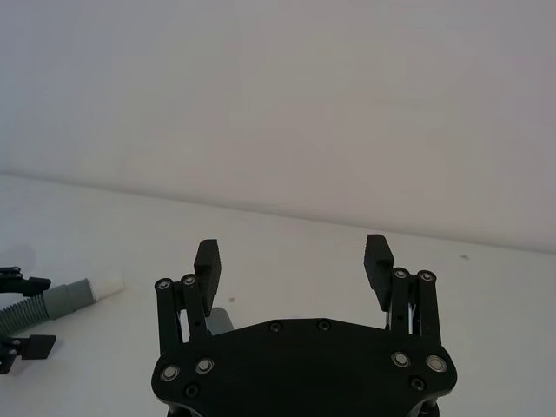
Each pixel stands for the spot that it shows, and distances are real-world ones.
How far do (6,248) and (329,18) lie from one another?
0.428 metres

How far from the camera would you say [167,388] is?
98 millimetres

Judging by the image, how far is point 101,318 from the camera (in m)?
0.294

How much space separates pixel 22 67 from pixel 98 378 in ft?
1.397

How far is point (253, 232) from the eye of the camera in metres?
0.414

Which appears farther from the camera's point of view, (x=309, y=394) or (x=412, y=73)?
(x=412, y=73)

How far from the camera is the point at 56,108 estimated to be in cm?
47.1

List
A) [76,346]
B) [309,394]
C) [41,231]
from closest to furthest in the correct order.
[309,394] < [76,346] < [41,231]

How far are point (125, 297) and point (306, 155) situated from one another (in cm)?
26.1

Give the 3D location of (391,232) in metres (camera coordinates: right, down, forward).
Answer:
(0.147, 0.032, 0.449)

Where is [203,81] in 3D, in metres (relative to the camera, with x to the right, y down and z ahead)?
(-0.092, -0.154, 0.412)

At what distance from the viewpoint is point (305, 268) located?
359 millimetres

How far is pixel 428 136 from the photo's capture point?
393mm

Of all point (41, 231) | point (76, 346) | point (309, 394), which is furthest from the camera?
point (41, 231)

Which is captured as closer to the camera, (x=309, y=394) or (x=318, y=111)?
(x=309, y=394)

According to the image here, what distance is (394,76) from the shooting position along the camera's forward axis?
0.366 m

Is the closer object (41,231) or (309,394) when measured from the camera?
(309,394)

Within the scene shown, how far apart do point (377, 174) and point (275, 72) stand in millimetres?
175

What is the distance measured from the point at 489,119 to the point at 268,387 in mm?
390

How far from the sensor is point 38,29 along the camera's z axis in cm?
41.7

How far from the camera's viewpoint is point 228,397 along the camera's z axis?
9.4cm

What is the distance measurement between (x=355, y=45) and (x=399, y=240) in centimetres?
23.5

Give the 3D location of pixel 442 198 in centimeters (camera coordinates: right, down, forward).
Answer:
(20.6, -1.2, 42.9)
